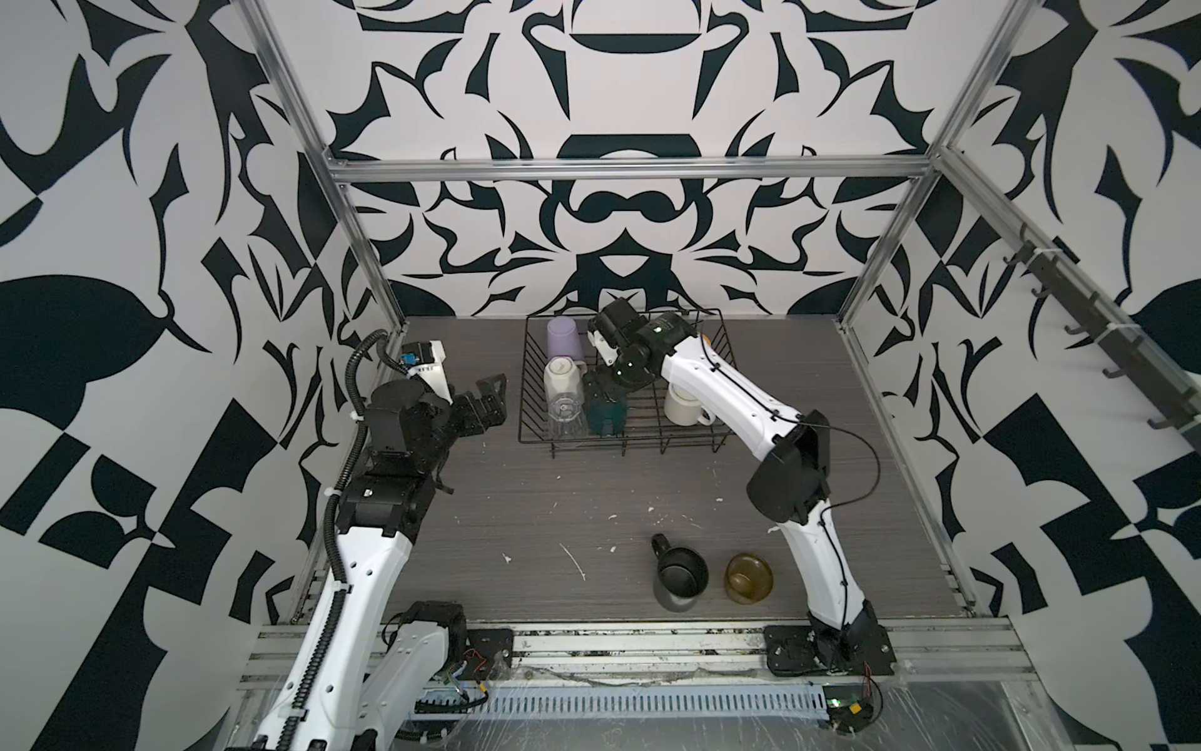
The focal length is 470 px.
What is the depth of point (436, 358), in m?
0.634
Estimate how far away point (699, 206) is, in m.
1.044
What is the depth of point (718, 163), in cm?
96.9
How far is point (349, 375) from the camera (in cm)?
47.7
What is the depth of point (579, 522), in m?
0.913
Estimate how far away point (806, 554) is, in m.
0.615
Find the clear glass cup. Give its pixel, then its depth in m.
(566, 422), 0.922 m
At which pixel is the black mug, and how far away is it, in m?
(683, 572), 0.831 m
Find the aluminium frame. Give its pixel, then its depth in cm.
(937, 169), 91.9 cm
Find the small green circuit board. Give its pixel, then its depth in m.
(849, 710), 0.714 m
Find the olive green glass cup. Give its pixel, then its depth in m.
(749, 578), 0.820 m
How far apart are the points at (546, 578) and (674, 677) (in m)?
0.255
